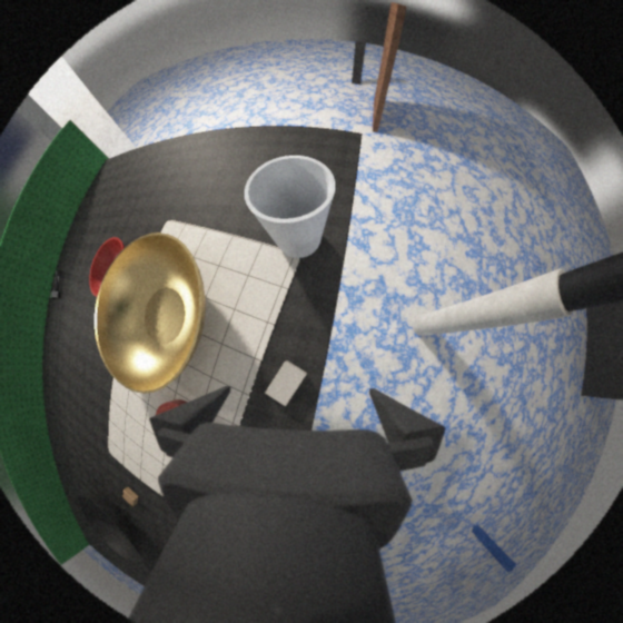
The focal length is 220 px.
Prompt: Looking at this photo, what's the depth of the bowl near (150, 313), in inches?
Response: The estimated depth of the bowl near (150, 313) from the camera is 9.5 inches.

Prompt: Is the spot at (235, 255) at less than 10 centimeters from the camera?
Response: No

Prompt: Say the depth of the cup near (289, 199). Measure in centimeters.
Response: The cup near (289, 199) lies at roughly 21.2 centimeters from the camera.

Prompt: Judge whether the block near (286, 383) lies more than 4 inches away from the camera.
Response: Yes

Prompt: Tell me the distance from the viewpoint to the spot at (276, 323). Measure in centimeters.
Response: The spot at (276, 323) appears at a camera distance of 23.9 centimeters.

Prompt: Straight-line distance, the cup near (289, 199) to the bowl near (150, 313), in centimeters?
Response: The cup near (289, 199) and the bowl near (150, 313) sit about 22.6 centimeters from each other.

